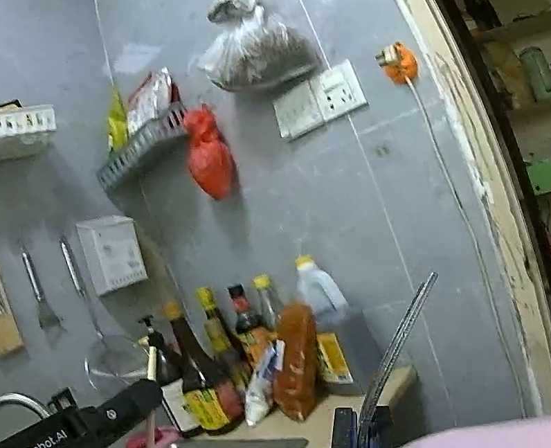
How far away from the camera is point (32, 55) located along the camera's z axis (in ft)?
3.03

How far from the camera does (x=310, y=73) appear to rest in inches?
28.98

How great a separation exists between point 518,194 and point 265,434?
607 millimetres

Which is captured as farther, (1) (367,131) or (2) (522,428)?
(1) (367,131)

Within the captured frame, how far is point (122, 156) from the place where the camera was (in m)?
0.91

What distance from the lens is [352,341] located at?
684 millimetres

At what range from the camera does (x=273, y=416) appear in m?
0.73

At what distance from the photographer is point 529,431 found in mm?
323

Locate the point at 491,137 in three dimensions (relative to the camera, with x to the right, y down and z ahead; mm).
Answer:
(334, -153, 613)

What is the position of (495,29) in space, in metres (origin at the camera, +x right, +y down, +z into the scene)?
(0.912, -0.929, 1.589)

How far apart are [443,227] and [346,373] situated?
0.29m

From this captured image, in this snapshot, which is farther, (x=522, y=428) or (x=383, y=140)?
(x=383, y=140)

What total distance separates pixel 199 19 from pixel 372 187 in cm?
56.3

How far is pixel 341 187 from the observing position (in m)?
0.75

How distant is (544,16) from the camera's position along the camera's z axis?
1474 millimetres

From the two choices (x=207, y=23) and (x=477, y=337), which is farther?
(x=207, y=23)

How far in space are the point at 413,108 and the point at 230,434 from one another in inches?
26.13
